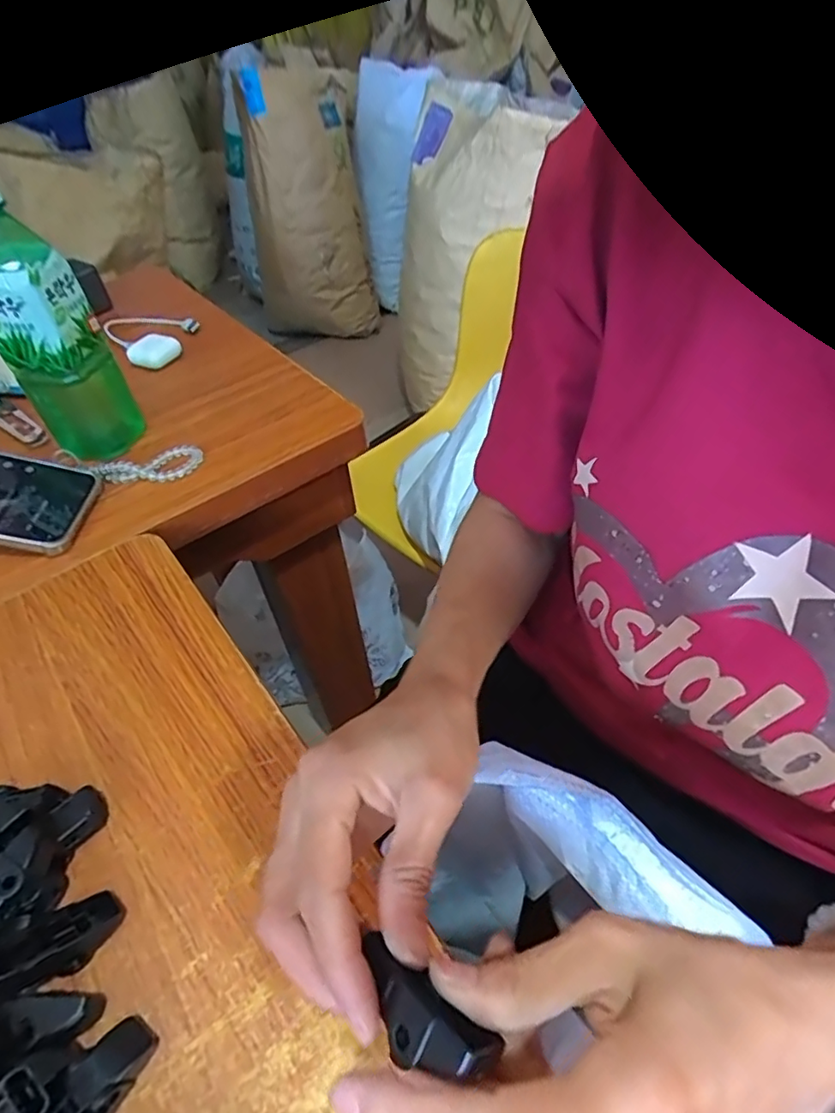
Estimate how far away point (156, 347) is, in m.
0.612
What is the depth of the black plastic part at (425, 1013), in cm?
17.3
